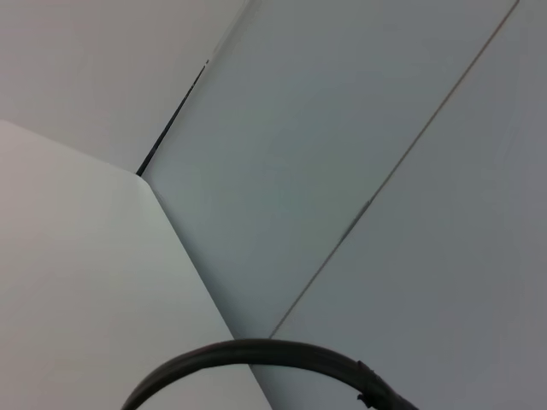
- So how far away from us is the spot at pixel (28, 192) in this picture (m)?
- Close to 0.54m.
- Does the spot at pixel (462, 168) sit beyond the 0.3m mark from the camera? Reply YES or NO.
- YES
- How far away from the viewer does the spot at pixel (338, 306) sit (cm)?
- About 48cm from the camera.
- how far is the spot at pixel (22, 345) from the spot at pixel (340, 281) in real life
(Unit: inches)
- Straight line: 10in.
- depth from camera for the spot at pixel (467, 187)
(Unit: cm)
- 42cm from the camera.
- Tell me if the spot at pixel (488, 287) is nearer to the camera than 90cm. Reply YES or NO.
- YES
